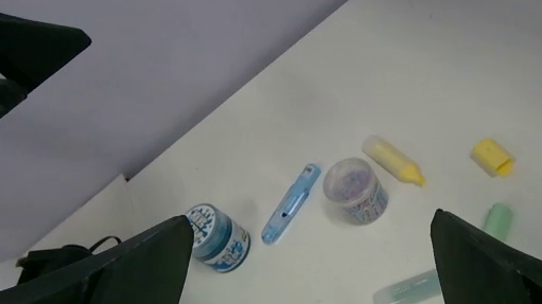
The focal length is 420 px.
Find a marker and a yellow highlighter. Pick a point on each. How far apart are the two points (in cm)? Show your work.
Marker: at (296, 196), depth ≈ 52.9 cm
Yellow highlighter: at (390, 159), depth ≈ 49.7 cm
Difference in the image plane ≈ 12.3 cm
Depth difference = 52.9 − 49.7 = 3.2 cm
Straight-line distance = √(difference in the image plane² + depth difference²) = √(12.3² + 3.2²) = 12.7 cm
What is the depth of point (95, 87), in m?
0.655
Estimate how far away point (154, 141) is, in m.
0.754
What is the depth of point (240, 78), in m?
0.761
